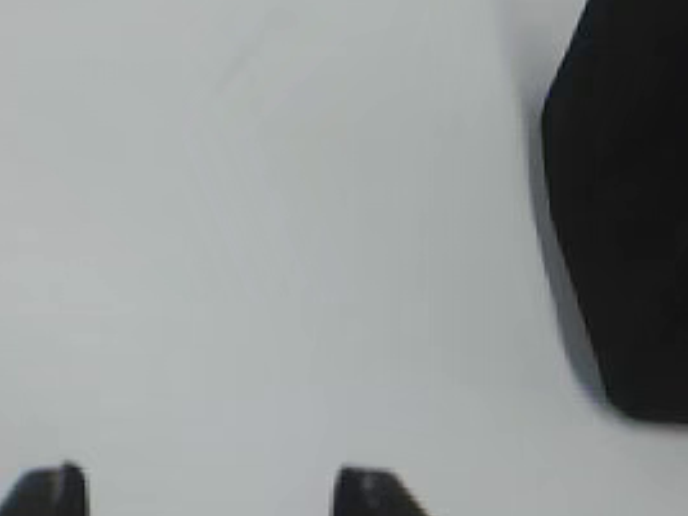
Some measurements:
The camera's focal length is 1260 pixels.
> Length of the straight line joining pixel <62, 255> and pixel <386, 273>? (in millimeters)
I'd say 121 millimeters.
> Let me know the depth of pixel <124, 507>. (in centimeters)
I'd estimate 39.6 centimeters.
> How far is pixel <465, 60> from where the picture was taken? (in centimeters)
That's 55.7 centimeters.
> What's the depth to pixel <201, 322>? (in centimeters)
Depth: 44.8 centimeters.
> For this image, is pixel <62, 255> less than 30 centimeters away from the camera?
No.
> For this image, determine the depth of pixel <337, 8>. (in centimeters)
Looks like 57.7 centimeters.
